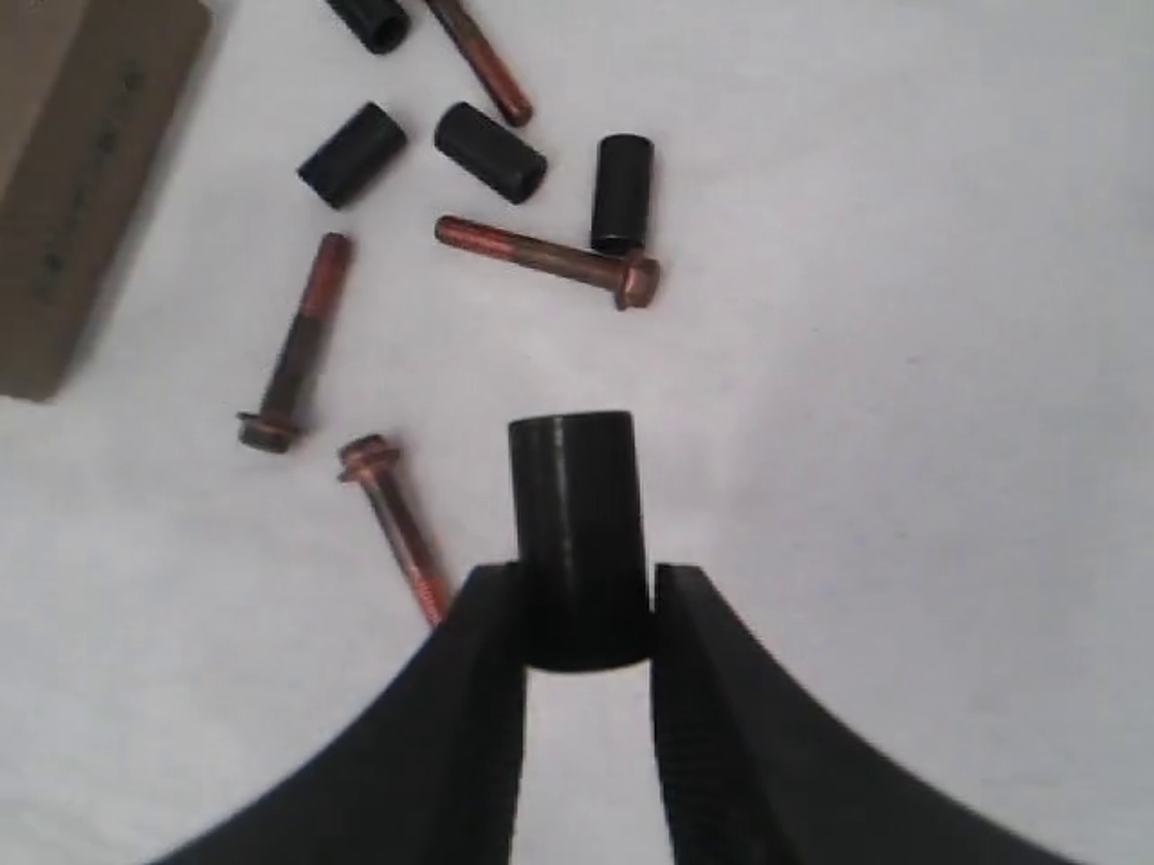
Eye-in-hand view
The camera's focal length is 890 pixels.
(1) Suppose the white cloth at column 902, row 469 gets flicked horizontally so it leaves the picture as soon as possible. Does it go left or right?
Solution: Right.
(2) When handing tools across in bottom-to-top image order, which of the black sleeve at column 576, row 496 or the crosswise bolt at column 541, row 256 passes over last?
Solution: The crosswise bolt.
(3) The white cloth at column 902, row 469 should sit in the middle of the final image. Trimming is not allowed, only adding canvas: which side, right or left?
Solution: Right.
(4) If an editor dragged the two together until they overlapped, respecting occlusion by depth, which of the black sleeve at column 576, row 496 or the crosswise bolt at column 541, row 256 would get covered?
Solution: The crosswise bolt.
